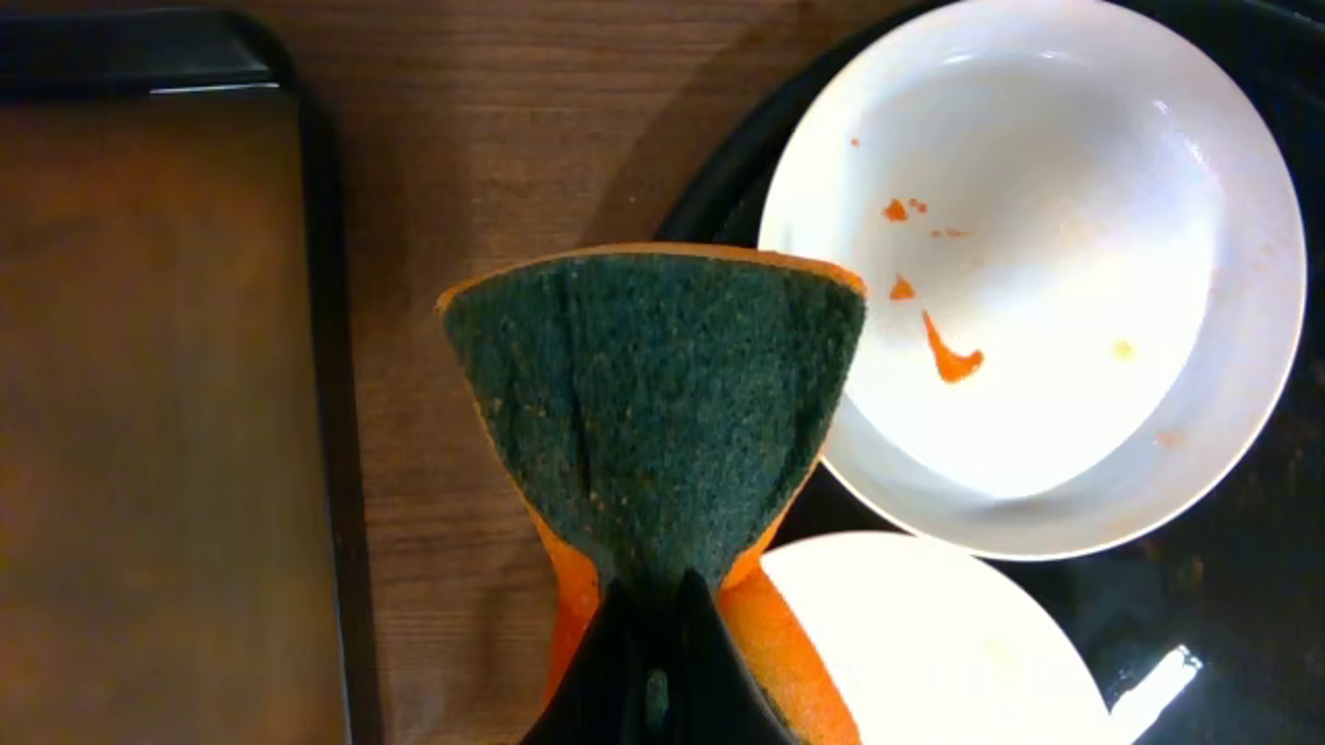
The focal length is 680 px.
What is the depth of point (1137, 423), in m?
0.241
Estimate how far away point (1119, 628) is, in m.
0.246
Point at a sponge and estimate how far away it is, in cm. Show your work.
Pixel: (655, 354)
Edge pixels: (510, 470), (854, 349)
Apparent size = √((854 - 510)² + (470 - 349)²) = 365 px
Actual size ≈ 5.1 cm
Distance = focal length × actual size / apparent size = 680 × 5.1 / 365 = 9.5 cm
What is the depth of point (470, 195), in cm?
23.6
